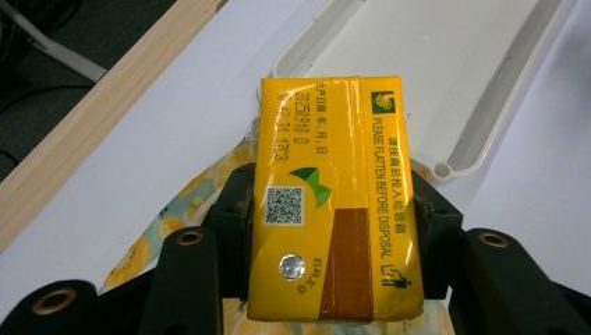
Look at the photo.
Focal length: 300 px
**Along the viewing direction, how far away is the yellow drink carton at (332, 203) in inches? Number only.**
3.1

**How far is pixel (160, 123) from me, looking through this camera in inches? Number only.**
12.9

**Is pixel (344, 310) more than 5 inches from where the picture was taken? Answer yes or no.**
no

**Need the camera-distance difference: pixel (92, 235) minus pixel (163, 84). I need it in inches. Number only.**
-2.4

